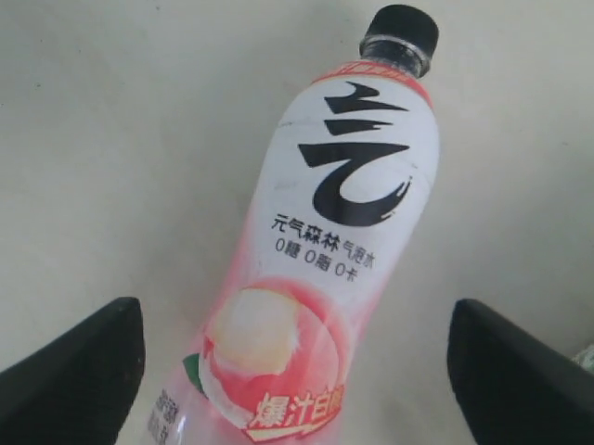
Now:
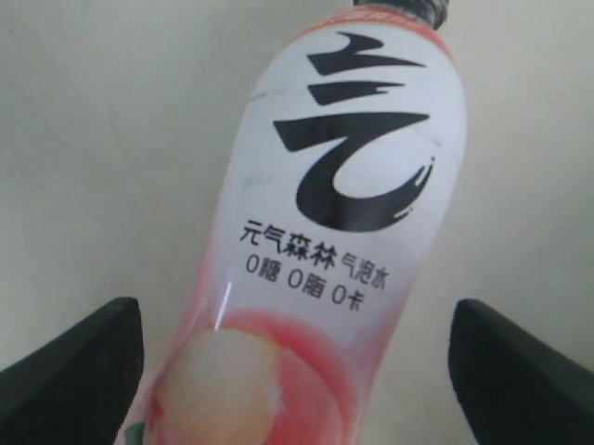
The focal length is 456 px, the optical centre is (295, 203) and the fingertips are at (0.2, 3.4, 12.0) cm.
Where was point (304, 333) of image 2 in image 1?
[314, 294]
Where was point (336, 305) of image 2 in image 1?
[338, 277]
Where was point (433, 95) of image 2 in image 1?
[413, 132]
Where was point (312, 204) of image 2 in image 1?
[324, 205]
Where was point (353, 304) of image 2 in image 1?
[349, 277]
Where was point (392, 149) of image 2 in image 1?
[381, 170]
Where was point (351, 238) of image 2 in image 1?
[350, 231]
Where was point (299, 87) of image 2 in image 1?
[317, 120]
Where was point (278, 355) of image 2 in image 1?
[296, 309]
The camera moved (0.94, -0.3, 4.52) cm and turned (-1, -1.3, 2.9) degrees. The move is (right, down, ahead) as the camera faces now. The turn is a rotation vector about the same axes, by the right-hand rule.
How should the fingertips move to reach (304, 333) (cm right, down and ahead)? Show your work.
Match in image 1: (314, 294)
Lens distortion: small
With the camera's turn undone = (314, 294) rotated by (1, 1.3, -2.9) degrees = (329, 285)
Parallax in y = 285 − 333 = -48 px
Pixels from centre = 285 − 203 = 82 px
Depth = (focal length × move down − pixels from centre × move ahead) / parallax = (456 × (-0.3) − 82 × 4.52) / (-48) = (-136.8 − 370.64) / (-48) = -507.44 / (-48) = 10.6 cm
Right of the camera = (x − centre x) × depth / focal length = (304 − 295) × 10.6 / 456 = 0.2 cm
Down from the camera = (y − centre y) × depth / focal length = (333 − 203) × 10.6 / 456 = 3.0 cm
Offset = (right, down, depth) − fingertips = (0.2, 3.0, 10.6) − (0.2, 3.4, 12.0) = (0.0, -0.4, -1.4) cm
Between the fingers? yes
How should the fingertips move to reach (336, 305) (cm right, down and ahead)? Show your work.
Match in image 1: (338, 277)
Lens distortion: small
With the camera's turn undone = (338, 277) rotated by (1, 1.3, -2.9) degrees = (352, 267)
Parallax in y = 267 − 305 = -38 px
Pixels from centre = 267 − 203 = 64 px
Depth = (focal length × move down − pixels from centre × move ahead) / parallax = (456 × (-0.3) − 64 × 4.52) / (-38) = (-136.8 − 289.28) / (-38) = -426.08 / (-38) = 11.2 cm
Right of the camera = (x − centre x) × depth / focal length = (336 − 295) × 11.2 / 456 = 1.0 cm
Down from the camera = (y − centre y) × depth / focal length = (305 − 203) × 11.2 / 456 = 2.5 cm
Offset = (right, down, depth) − fingertips = (1.0, 2.5, 11.2) − (0.2, 3.4, 12.0) = (0.8, -0.9, -0.8) cm
Between the fingers? maybe
